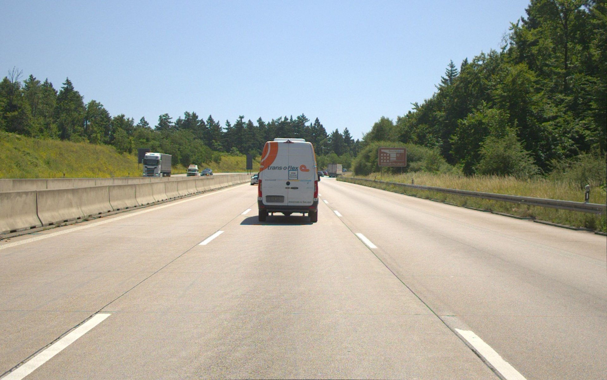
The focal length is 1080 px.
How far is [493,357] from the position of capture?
9652mm

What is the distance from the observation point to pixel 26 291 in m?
13.9

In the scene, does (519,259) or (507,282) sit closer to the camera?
(507,282)

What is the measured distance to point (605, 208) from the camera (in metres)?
33.2

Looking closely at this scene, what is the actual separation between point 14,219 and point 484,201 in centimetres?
3184

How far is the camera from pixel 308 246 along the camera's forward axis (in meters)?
23.6

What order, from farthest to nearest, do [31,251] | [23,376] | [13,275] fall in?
[31,251], [13,275], [23,376]

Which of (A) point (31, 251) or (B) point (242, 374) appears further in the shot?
(A) point (31, 251)

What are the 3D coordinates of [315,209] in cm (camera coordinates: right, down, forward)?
(43, 70, 3307)

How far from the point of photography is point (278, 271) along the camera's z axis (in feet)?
57.3

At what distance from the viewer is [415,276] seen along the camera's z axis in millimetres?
16933

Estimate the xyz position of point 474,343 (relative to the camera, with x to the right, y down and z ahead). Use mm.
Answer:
(1601, 1443, 10024)

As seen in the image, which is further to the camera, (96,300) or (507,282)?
(507,282)

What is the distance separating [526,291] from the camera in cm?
1488

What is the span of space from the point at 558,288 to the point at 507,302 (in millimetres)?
2230

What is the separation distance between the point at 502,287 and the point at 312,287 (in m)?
2.76

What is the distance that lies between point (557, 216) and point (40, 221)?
18.6 m

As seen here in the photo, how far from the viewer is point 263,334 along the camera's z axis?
10433mm

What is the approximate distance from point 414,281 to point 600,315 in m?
4.20

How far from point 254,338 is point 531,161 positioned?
221 feet

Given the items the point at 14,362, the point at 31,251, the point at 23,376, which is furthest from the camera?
the point at 31,251

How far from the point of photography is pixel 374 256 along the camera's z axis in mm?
20841

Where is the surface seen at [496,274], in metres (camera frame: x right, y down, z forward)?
(3.16, 1.43, 17.57)
